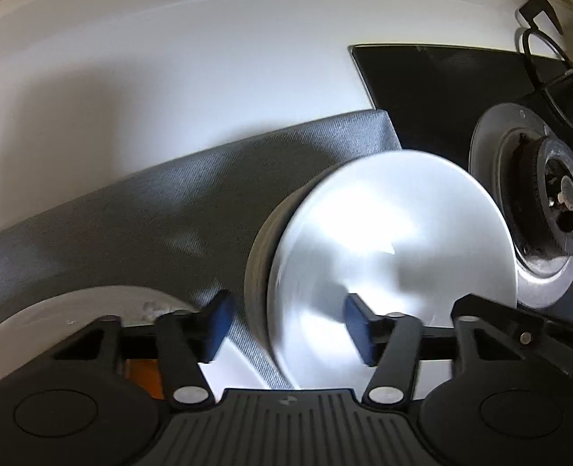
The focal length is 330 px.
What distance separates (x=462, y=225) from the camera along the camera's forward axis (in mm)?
165

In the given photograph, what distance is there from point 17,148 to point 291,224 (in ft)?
0.647

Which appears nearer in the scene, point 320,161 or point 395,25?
point 320,161

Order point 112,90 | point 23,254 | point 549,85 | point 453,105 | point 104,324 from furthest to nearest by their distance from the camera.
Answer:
point 549,85, point 453,105, point 112,90, point 23,254, point 104,324

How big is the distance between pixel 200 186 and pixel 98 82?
11.0cm

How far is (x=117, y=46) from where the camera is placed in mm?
195

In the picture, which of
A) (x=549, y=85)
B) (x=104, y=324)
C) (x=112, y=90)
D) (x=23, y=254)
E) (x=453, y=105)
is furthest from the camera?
(x=549, y=85)

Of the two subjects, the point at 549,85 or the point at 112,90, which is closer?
the point at 112,90

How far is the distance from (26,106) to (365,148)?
0.247 meters

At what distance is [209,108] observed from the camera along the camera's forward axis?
20.4cm

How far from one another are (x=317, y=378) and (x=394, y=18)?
0.300 meters

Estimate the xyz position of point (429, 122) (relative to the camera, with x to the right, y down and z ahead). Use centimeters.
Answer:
(11.3, -8.7, 24.1)

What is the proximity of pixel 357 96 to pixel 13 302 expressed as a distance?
0.900 ft

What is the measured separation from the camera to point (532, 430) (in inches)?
1.71

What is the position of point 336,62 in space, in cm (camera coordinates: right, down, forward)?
(3.8, -12.9, 23.1)

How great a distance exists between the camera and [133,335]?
0.291ft

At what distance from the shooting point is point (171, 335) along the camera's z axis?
0.088 m

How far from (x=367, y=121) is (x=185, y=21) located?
0.514ft

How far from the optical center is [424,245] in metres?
0.175

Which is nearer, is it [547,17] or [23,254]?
[23,254]

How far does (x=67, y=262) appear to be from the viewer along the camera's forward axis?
6.58 inches

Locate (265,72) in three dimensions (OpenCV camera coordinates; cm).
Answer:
(-1.5, -11.2, 21.7)

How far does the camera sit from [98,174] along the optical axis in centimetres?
18.3
